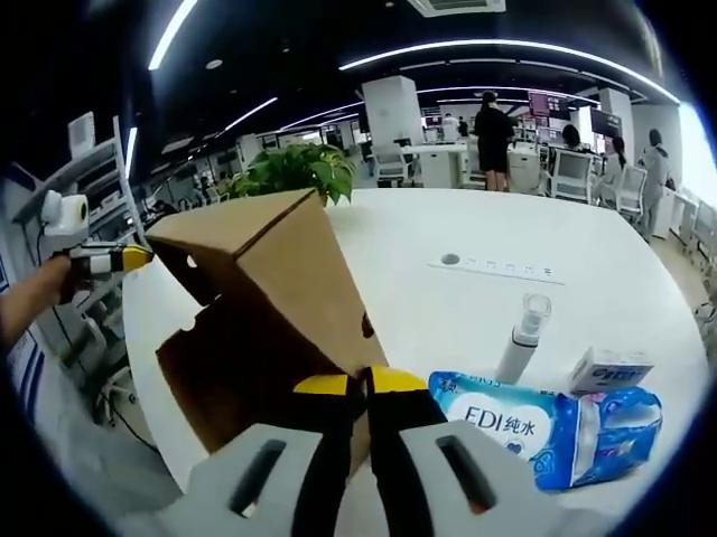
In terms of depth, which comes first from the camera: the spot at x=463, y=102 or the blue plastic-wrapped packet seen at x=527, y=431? The blue plastic-wrapped packet seen at x=527, y=431.
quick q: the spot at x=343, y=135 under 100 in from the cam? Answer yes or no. No.
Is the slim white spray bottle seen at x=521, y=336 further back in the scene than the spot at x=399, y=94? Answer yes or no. No.
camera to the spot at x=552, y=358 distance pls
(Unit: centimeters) Approximately 21.3 cm.
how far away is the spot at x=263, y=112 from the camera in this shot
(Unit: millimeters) Approximately 4815 mm.
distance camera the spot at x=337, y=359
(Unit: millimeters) Approximately 92 mm.
